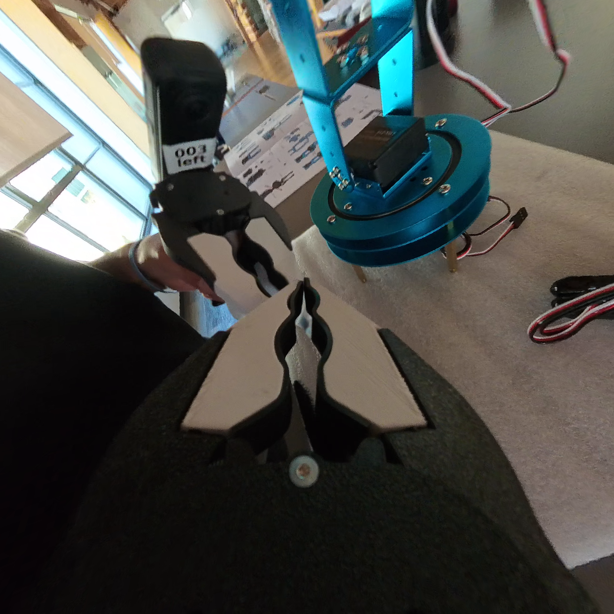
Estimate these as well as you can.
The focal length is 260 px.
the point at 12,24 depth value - 2.80 m
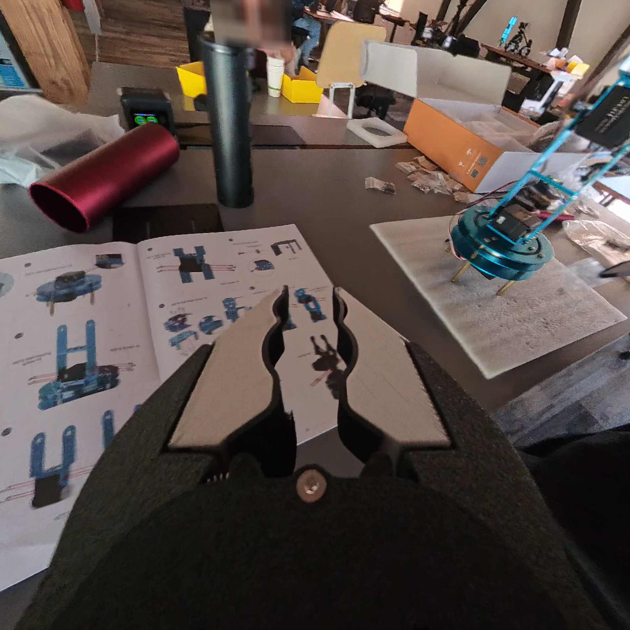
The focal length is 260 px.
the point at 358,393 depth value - 0.08 m
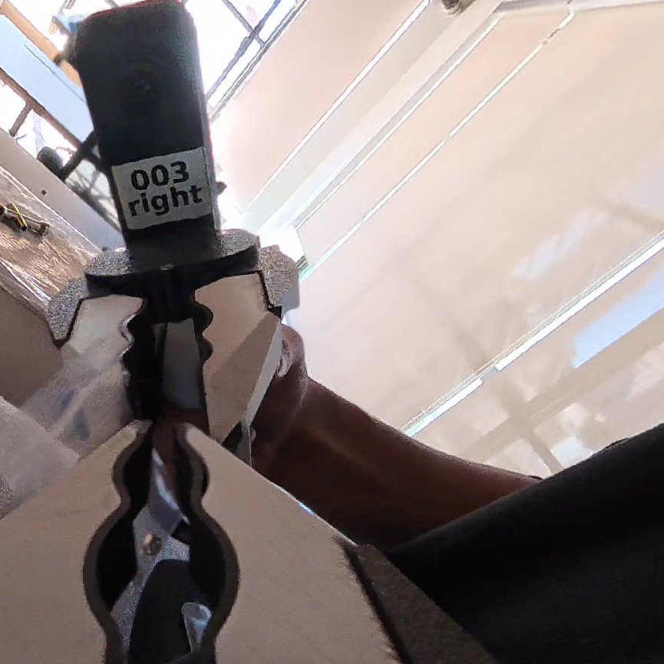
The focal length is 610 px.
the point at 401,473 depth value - 0.38 m
